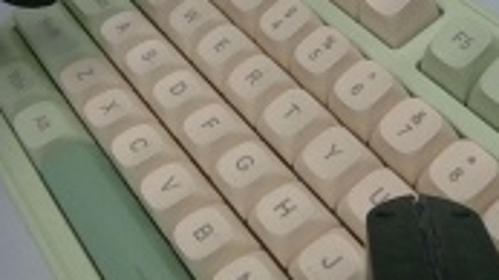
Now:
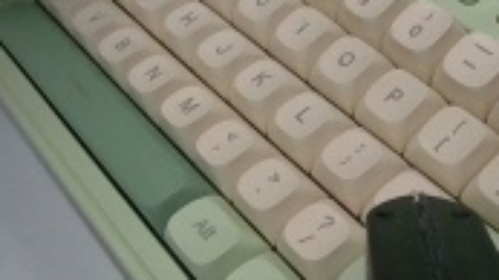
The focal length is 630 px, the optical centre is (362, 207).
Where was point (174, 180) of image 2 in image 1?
out of view
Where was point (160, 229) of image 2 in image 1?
out of view
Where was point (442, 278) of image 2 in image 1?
on the gripper
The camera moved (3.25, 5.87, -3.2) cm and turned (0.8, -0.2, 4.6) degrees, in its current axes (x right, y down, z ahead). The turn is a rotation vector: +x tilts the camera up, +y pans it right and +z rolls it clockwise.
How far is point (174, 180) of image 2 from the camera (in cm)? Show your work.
Match in image 1: out of view, so can't triangulate
Estimated depth ≈ 15.8 cm
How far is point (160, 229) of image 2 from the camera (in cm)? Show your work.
Match in image 1: out of view, so can't triangulate
Estimated depth ≈ 15.5 cm
